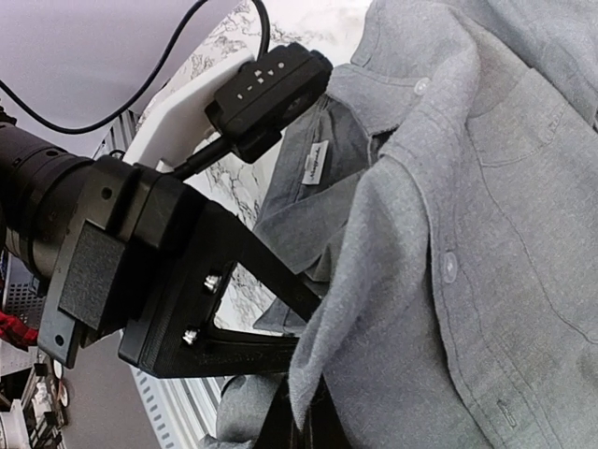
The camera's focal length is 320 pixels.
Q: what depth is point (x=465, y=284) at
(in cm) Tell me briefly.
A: Approximately 14.0 centimetres.
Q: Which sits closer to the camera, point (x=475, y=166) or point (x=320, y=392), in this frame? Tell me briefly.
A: Should be point (x=320, y=392).
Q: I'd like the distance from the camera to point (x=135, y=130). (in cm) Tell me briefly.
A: It's about 42.8 centimetres away.
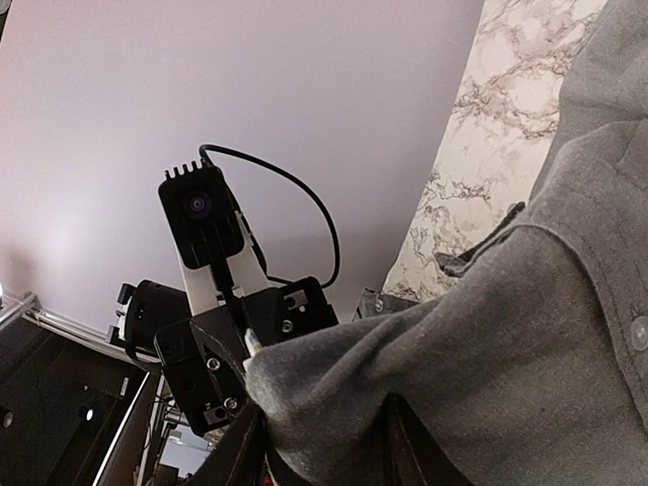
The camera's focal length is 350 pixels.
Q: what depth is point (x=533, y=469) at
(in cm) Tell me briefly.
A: Approximately 7.9 centimetres.
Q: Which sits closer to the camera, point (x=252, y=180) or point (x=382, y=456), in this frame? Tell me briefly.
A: Should be point (x=382, y=456).
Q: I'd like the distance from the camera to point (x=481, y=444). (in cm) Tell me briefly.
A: It's about 8.2 centimetres away.
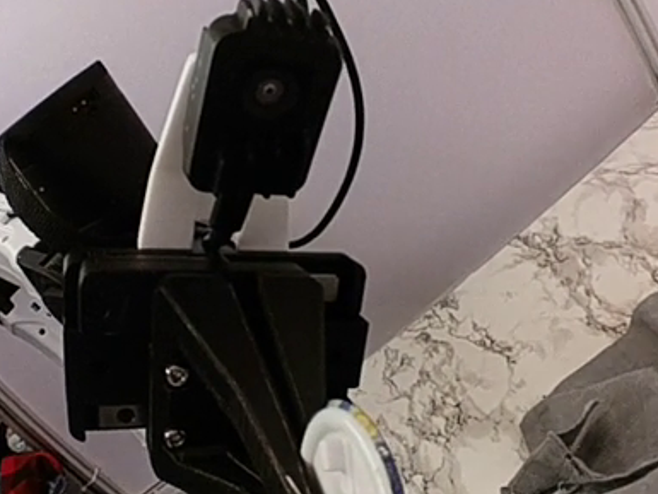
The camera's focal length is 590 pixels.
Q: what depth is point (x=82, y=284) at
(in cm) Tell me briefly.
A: Approximately 15.6 centimetres.
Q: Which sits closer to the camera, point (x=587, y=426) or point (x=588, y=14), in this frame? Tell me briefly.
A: Should be point (x=587, y=426).
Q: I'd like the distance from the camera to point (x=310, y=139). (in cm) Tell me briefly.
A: It's about 16.4 centimetres away.
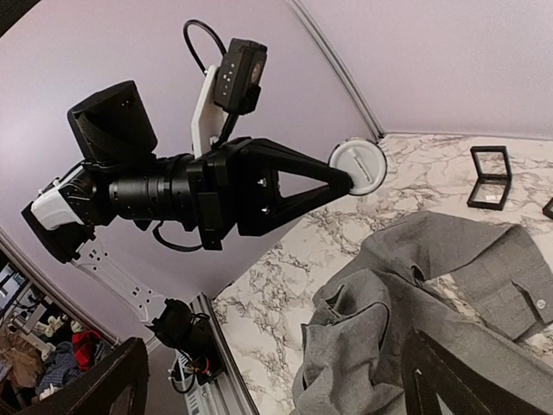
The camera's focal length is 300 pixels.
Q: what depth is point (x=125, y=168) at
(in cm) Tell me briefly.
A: Approximately 22.6 centimetres.
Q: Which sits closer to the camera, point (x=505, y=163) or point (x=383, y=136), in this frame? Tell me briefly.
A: Should be point (x=505, y=163).
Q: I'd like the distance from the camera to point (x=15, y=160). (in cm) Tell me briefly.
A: It's about 55.2 centimetres away.
